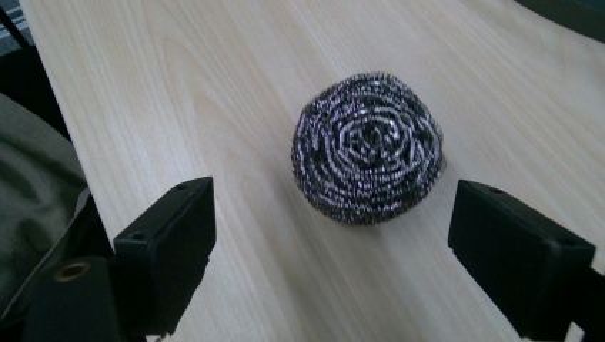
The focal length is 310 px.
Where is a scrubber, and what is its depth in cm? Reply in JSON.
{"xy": [368, 147], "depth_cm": 11.0}
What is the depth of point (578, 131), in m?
0.147
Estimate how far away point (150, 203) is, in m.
0.151
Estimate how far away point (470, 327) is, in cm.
13.0
